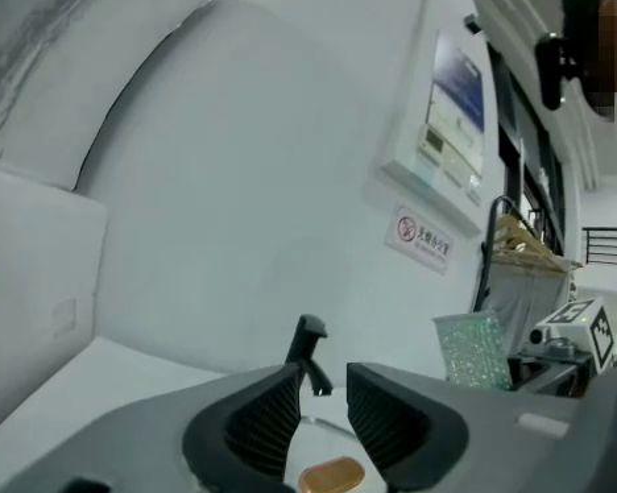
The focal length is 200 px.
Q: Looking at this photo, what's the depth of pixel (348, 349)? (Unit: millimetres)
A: Approx. 418 mm
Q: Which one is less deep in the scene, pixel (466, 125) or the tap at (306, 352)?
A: The tap at (306, 352)
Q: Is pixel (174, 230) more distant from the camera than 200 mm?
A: Yes
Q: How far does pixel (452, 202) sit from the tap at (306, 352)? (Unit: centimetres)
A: Approx. 55.3 cm
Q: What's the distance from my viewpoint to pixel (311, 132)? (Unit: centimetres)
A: Approx. 42.1 cm
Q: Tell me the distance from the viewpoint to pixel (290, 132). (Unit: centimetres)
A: Approx. 40.7 cm
